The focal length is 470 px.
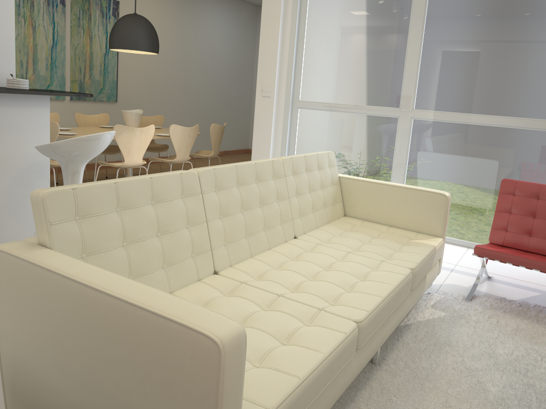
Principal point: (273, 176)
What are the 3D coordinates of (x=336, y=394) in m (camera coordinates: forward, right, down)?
(1.75, 0.23, 0.81)

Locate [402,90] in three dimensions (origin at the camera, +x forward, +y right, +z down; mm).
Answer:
(4740, 1304, -869)

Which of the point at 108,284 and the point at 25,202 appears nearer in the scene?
the point at 108,284

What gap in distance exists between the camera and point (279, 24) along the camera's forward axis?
205 inches

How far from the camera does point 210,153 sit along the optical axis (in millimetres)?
6529

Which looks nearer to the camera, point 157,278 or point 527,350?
point 157,278

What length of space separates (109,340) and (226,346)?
0.39 m

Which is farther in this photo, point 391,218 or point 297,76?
point 297,76

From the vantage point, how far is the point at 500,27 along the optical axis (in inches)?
167

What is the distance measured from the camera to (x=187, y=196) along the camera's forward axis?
7.04 ft

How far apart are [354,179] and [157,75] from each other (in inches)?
215

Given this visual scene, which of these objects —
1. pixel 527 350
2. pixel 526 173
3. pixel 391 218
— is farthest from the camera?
pixel 526 173

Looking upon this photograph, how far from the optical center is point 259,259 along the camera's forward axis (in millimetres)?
2461

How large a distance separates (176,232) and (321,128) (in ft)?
11.3

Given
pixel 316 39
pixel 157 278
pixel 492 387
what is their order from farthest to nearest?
pixel 316 39
pixel 492 387
pixel 157 278

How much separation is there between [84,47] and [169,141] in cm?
230

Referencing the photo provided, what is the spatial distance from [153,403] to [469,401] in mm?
1555

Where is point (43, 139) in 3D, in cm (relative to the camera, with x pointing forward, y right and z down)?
(305, -148, -24)

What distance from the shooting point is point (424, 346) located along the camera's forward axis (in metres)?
2.58

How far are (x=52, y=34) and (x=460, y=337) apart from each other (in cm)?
604

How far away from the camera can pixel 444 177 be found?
4617mm

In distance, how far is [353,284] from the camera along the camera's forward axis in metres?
2.26

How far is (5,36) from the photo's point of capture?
3.35m
